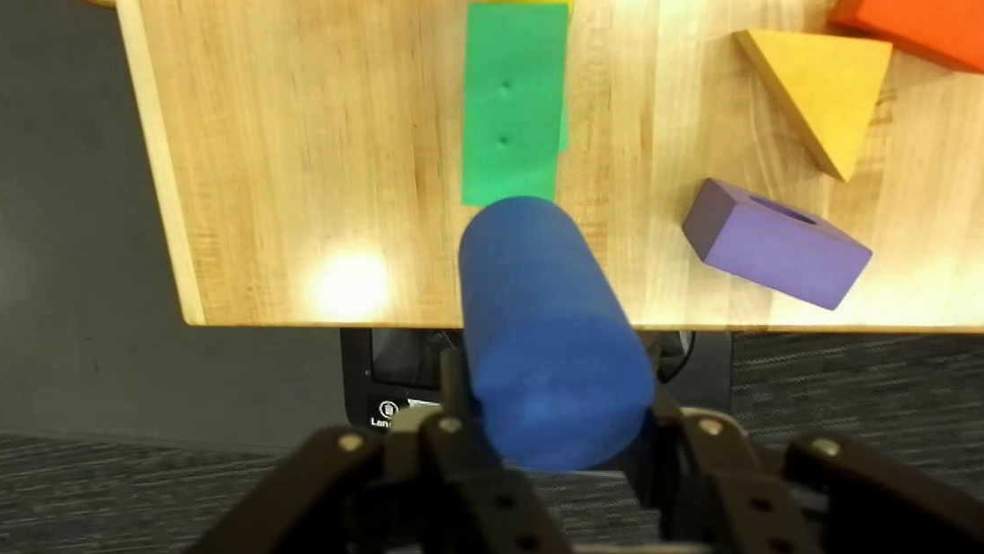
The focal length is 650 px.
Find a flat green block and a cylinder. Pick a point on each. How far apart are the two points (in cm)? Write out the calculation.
Flat green block: at (515, 103), depth ≈ 24.7 cm
Cylinder: at (548, 339), depth ≈ 13.8 cm
Difference across the image ≈ 8.7 cm
Depth difference = 24.7 - 13.8 = 10.9 cm
Total distance = sqrt(difference across the image^2 + depth difference^2) = sqrt(8.7^2 + 10.9^2) = 13.9 cm
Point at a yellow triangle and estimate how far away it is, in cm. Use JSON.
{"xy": [824, 89], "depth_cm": 35.1}
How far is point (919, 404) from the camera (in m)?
1.448
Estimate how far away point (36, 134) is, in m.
1.695
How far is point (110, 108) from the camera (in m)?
1.614
